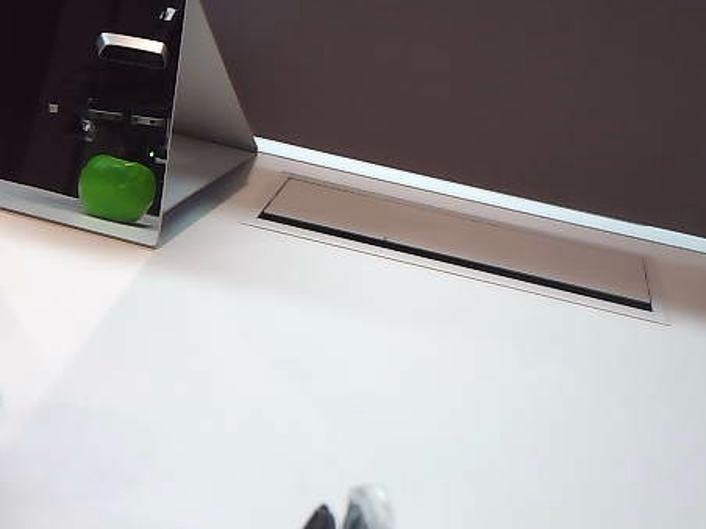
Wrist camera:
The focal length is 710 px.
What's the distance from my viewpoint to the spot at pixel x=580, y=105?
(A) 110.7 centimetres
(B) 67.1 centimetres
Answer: (B)
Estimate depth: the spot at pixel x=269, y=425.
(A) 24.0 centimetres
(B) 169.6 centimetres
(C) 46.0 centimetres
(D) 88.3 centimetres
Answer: (C)
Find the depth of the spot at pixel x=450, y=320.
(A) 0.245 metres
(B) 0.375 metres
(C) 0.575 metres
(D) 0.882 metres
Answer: (C)
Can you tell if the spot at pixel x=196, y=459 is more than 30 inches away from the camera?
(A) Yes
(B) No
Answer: (B)
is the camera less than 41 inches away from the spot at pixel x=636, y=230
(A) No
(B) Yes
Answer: (B)
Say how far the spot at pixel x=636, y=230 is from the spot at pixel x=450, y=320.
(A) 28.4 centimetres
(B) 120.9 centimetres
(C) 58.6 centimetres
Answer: (A)
